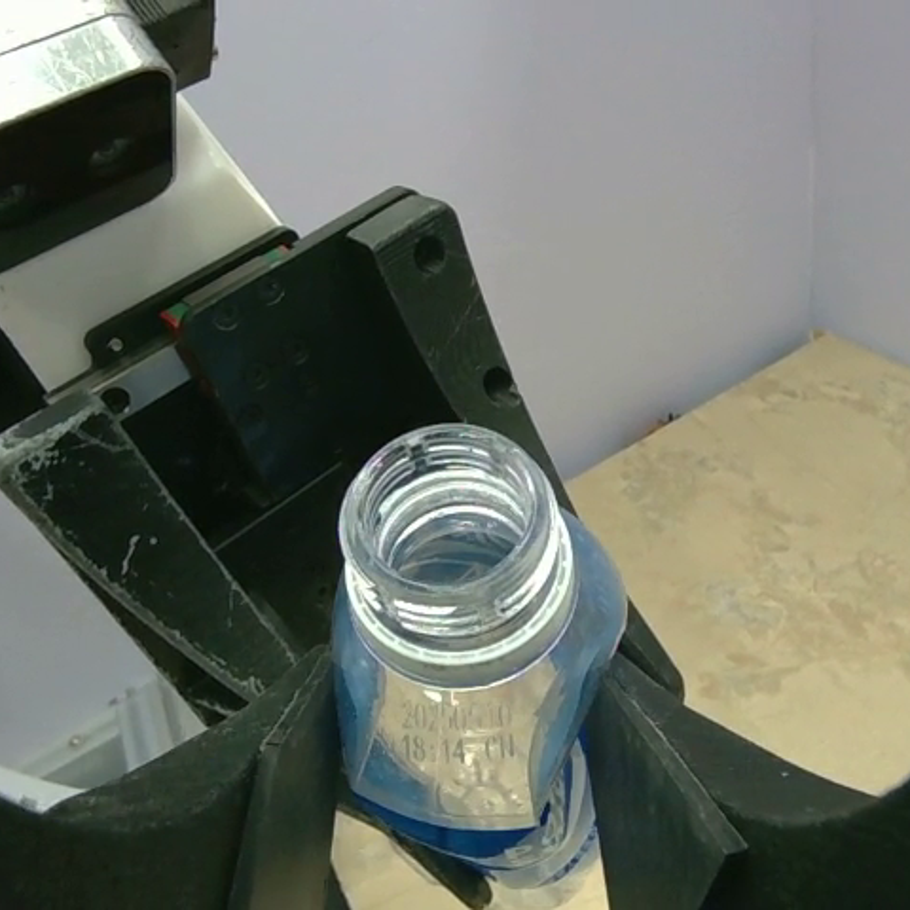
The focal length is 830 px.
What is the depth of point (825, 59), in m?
0.758
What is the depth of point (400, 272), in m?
0.160
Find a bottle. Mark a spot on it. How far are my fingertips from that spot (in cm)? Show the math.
Where the fingertips would meet: pixel (465, 667), depth ≈ 14.6 cm
Bottle: pixel (478, 620), depth ≈ 10.9 cm
Forward = object depth - fingertip depth = 10.9 - 14.6 = -3.7 cm
Right of the fingertips ≈ 0.2 cm
Down from the fingertips ≈ -1.5 cm
Distance = √(forward² + right² + down²) = √((-3.7)² + 0.2² + (-1.5)²) = 4.0 cm
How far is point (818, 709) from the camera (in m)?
0.574
